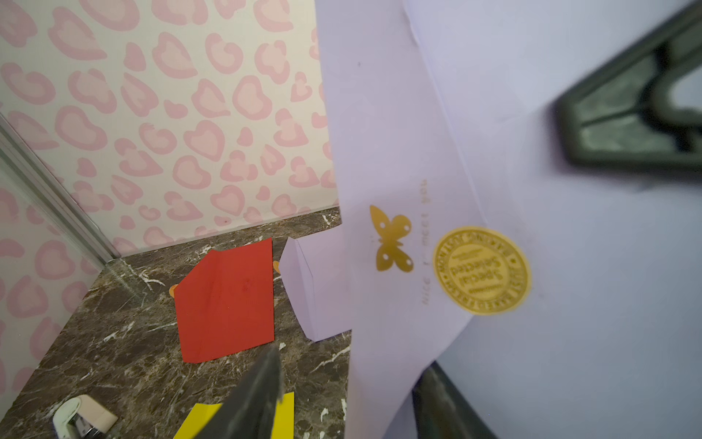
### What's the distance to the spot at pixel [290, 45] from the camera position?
about 435 millimetres

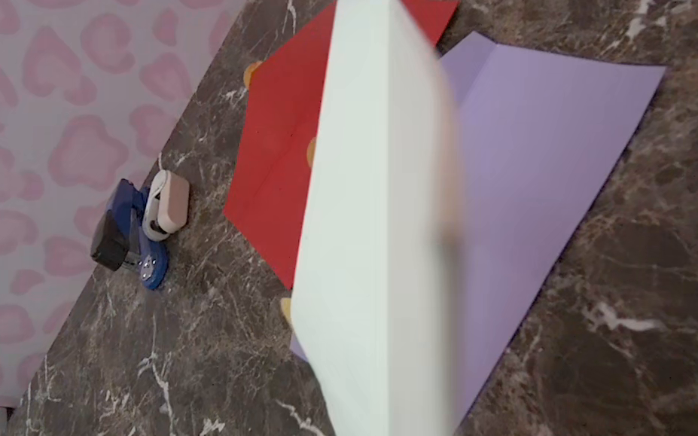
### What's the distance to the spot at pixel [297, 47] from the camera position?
about 441 millimetres

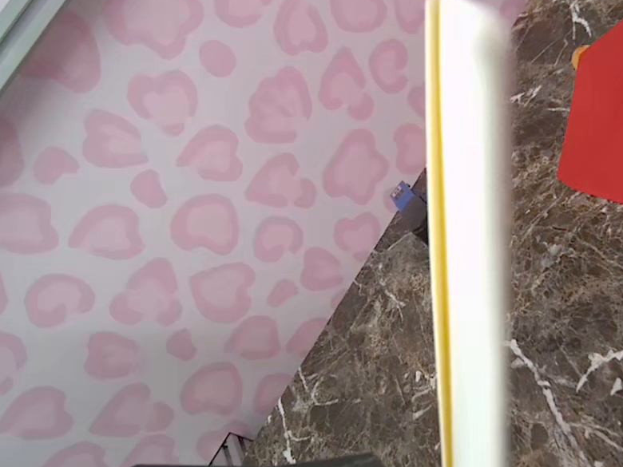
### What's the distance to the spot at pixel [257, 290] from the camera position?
about 700 millimetres

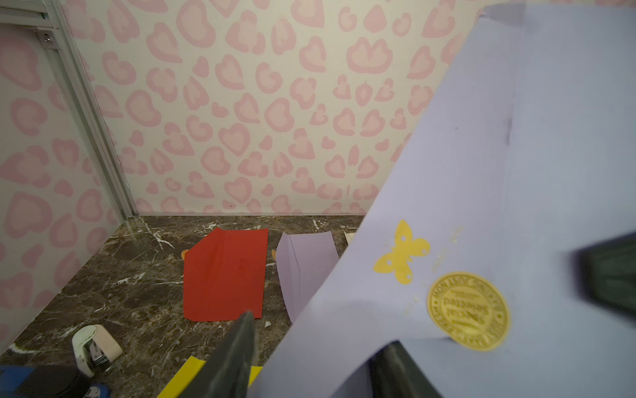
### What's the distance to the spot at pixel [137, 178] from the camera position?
about 571 millimetres

